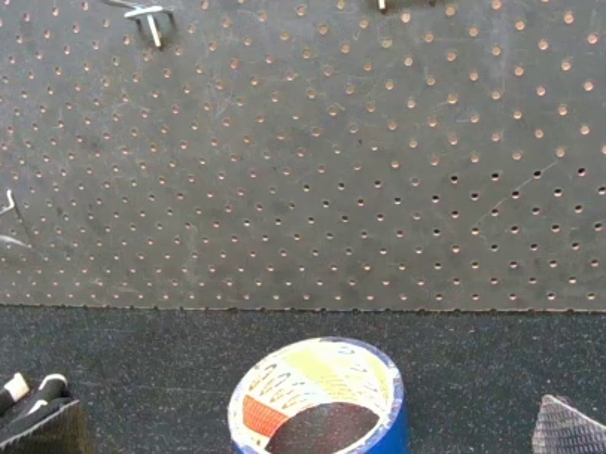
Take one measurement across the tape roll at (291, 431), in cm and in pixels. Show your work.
Real size ~ 8.7 cm
Opposite edges: (230, 435), (406, 424)
Size in the image = sqrt((406 - 230)**2 + (435 - 424)**2) = 176 px
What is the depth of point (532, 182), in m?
0.32
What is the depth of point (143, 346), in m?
0.40
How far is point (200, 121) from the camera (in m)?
0.35
